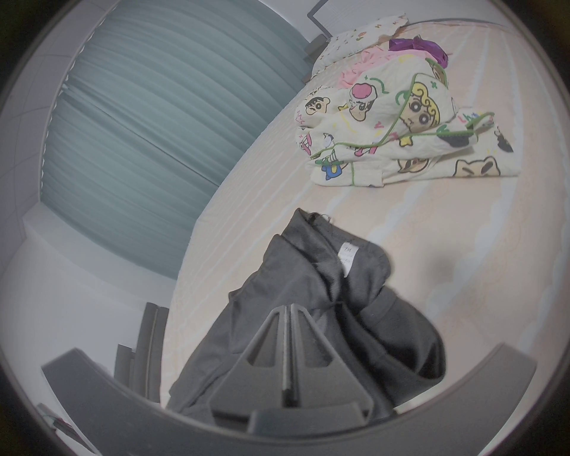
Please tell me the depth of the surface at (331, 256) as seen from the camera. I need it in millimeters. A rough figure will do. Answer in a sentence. I'd estimate 149mm.
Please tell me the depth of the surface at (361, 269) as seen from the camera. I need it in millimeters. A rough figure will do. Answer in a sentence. I'd estimate 122mm.
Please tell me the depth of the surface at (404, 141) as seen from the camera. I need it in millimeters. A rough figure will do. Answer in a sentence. I'd estimate 109mm.
